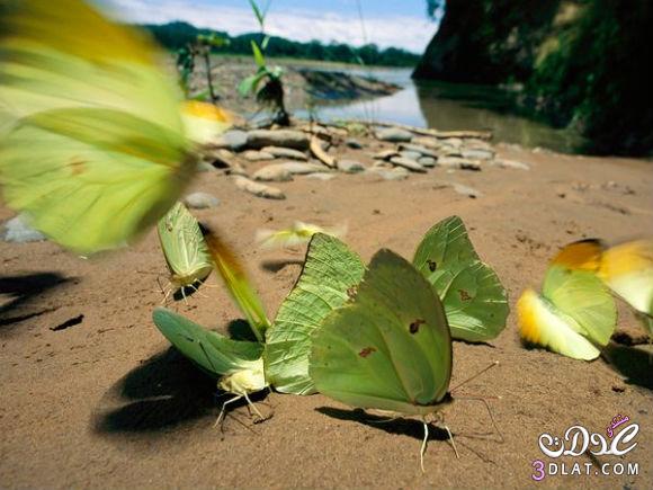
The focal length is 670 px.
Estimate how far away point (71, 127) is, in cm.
14.2
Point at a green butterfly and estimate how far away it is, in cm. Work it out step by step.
Location: (386, 345)
Endpoints: (388, 250), (422, 469)
Apparent span = sqrt((422 - 388)^2 + (469 - 250)^2) = 222 px
Physical span ≈ 4.9 cm
Distance from the camera = focal length * physical span / apparent span = 670 * 4.9 / 222 = 14.8 cm
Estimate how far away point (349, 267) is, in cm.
16.9
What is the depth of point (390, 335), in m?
0.149
